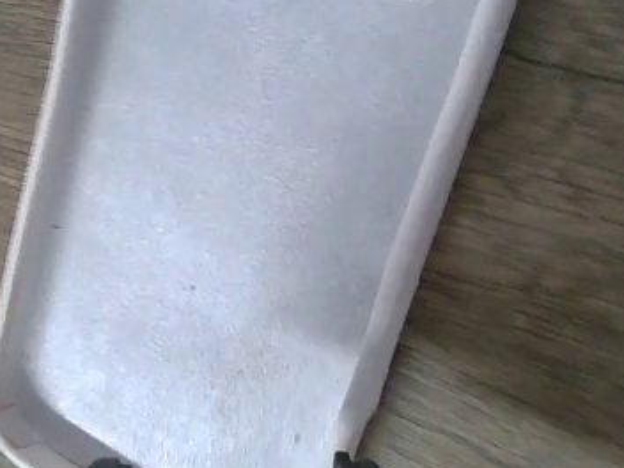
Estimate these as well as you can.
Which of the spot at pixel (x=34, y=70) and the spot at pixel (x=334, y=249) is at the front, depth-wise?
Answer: the spot at pixel (x=334, y=249)
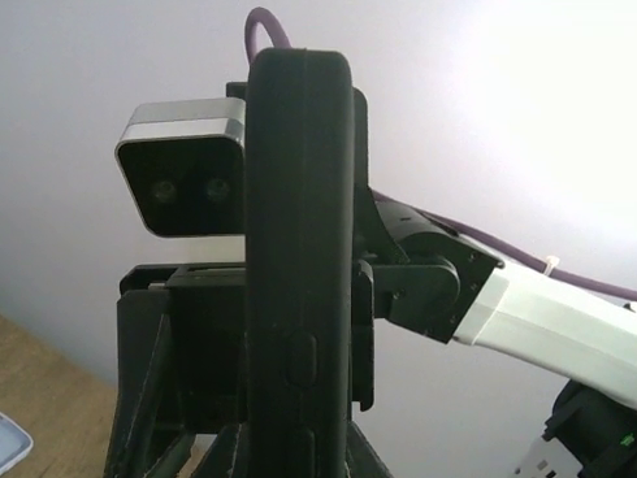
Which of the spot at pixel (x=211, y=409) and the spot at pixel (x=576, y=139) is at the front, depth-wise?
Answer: the spot at pixel (x=211, y=409)
